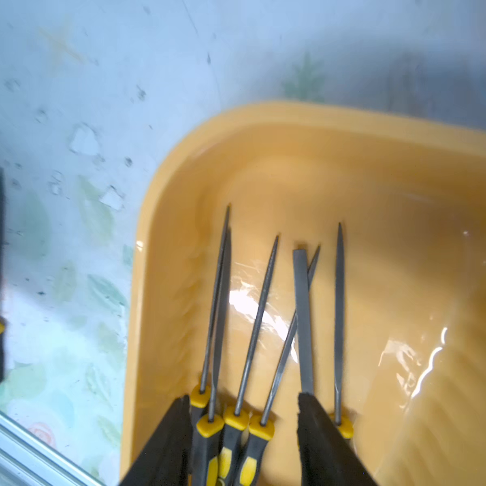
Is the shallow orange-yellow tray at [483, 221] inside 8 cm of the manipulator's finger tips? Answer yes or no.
No.
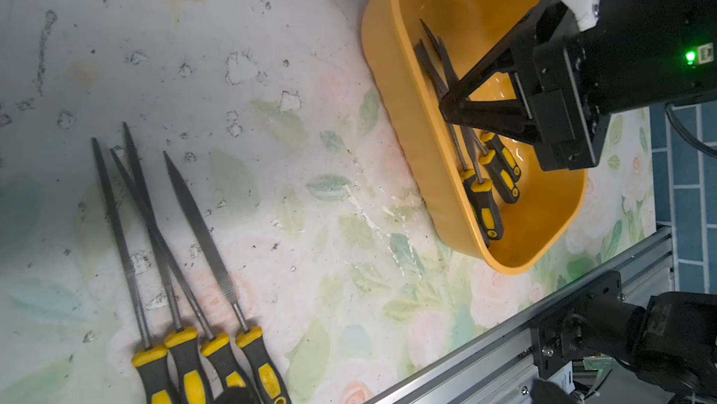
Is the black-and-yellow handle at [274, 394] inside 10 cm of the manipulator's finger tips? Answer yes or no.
No.
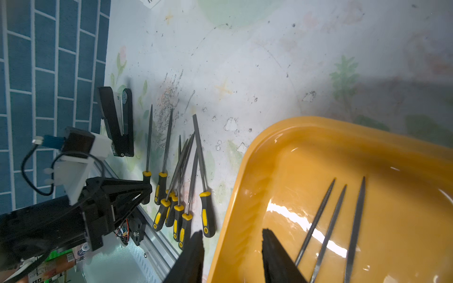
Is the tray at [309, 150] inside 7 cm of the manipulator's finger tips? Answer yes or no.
No.
